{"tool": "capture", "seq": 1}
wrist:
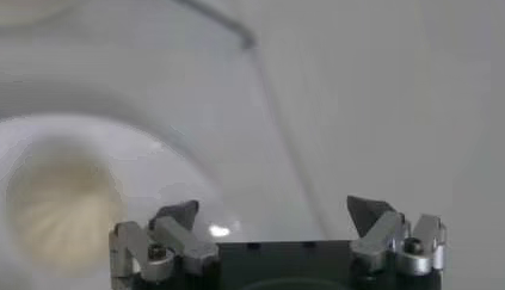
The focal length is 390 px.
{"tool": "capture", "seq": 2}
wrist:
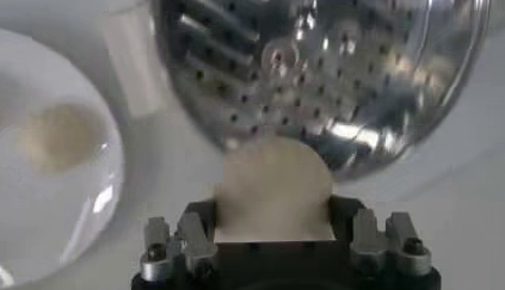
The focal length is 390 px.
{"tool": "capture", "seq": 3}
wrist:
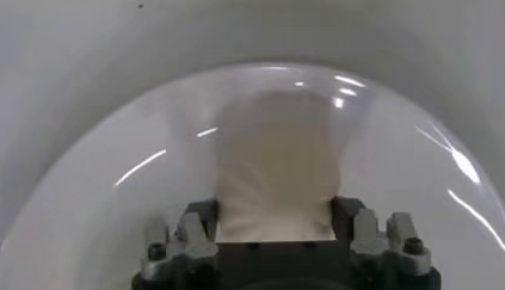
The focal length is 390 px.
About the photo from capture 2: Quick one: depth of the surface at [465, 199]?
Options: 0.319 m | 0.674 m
0.674 m

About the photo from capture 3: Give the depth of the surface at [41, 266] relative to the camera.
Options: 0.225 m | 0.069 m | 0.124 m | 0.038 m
0.225 m

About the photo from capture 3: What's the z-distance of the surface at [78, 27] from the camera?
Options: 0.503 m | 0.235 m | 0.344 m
0.235 m

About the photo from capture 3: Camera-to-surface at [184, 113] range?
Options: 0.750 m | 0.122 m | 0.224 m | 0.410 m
0.224 m

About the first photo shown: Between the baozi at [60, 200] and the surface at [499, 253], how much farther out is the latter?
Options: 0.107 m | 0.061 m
0.107 m

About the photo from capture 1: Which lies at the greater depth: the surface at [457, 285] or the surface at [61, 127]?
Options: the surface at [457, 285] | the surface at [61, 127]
the surface at [457, 285]

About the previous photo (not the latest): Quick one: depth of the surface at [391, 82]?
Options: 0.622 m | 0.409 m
0.409 m

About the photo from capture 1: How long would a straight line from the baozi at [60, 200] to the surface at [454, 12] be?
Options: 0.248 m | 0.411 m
0.411 m

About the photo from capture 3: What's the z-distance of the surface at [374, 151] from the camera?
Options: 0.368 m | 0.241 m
0.241 m

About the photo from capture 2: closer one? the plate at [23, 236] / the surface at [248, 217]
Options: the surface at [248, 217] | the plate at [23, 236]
the surface at [248, 217]

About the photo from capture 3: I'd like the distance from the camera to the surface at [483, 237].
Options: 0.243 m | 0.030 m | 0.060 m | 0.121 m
0.243 m

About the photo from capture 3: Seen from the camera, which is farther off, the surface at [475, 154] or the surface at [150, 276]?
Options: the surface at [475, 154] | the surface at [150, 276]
the surface at [475, 154]

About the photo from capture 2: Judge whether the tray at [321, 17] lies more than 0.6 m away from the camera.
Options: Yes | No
No

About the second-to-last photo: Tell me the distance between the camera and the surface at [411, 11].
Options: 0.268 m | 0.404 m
0.404 m

